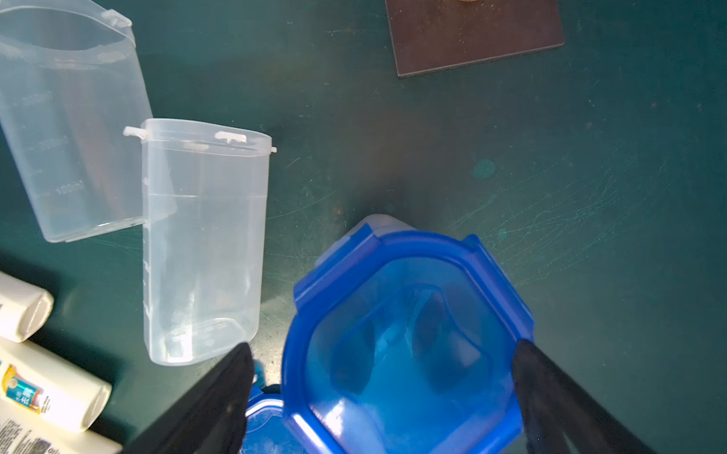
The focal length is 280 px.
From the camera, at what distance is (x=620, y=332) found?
23.9cm

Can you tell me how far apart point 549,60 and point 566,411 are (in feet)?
0.85

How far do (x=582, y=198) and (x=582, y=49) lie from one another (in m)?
0.12

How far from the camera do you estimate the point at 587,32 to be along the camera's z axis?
0.724ft

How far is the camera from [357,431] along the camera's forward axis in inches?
4.10

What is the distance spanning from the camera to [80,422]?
243 mm

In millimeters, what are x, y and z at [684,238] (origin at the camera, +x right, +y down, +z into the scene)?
(277, 10, 231)

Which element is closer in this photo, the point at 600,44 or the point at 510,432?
the point at 510,432

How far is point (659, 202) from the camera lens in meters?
0.23

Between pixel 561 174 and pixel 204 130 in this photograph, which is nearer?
pixel 204 130

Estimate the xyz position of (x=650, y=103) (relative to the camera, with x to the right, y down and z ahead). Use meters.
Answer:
(0.249, -0.099, 0.223)

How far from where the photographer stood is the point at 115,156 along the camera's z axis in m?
0.19

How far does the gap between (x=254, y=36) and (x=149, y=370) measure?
0.922 ft

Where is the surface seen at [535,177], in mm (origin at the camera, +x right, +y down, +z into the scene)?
(148, -40, 233)

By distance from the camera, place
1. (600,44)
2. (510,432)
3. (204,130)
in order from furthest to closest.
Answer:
(600,44), (204,130), (510,432)

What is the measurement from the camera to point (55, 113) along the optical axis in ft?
0.59

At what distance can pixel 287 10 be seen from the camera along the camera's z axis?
0.760ft

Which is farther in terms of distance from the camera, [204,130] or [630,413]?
[630,413]

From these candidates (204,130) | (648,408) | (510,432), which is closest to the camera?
(510,432)

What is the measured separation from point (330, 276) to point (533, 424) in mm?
75

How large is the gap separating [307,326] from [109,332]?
0.842ft

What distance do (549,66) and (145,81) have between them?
349mm

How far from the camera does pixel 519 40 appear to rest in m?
0.22
